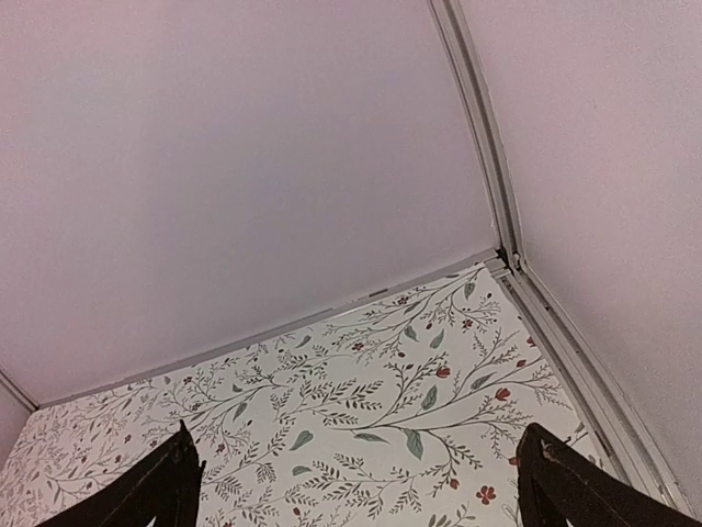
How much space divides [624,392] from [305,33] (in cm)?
51.3

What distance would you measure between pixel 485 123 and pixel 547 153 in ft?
0.452

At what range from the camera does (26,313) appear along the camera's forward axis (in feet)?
1.855

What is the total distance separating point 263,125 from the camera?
0.444m

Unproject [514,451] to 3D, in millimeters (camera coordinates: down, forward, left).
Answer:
(167, 279, -143)

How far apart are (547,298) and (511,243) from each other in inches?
4.76

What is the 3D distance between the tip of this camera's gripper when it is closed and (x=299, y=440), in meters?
0.329

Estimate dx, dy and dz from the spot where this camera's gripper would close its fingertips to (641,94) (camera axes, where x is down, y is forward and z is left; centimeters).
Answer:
(-14.8, 6.3, -16.5)

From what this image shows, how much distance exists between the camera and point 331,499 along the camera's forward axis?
1.013 ft

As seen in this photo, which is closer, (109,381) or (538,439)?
(538,439)

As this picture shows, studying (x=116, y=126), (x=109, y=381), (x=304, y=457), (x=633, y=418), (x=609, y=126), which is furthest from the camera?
(x=109, y=381)

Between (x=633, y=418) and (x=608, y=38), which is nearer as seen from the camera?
(x=608, y=38)

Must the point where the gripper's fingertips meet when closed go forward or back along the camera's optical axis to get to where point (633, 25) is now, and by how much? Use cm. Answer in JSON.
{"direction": "forward", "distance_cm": 4.0}

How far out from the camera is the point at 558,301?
0.414 m

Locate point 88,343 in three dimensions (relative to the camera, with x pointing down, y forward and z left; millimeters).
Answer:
(161, 605, 524)

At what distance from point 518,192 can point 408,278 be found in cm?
20.8

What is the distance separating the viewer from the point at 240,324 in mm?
593

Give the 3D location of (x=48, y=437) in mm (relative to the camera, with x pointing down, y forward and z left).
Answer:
(375, 554, 648)

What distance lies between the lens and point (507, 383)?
1.119ft

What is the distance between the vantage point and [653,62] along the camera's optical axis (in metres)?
0.134

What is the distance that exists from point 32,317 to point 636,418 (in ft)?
3.172

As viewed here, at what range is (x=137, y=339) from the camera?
60.4 centimetres

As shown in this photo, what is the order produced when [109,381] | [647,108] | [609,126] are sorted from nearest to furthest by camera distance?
[647,108] → [609,126] → [109,381]

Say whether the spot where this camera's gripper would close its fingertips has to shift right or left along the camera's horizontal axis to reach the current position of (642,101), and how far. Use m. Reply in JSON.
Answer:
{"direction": "right", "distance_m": 0.166}

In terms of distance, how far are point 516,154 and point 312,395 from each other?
37.9 cm

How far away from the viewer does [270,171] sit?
1.556 feet

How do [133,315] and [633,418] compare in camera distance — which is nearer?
[633,418]
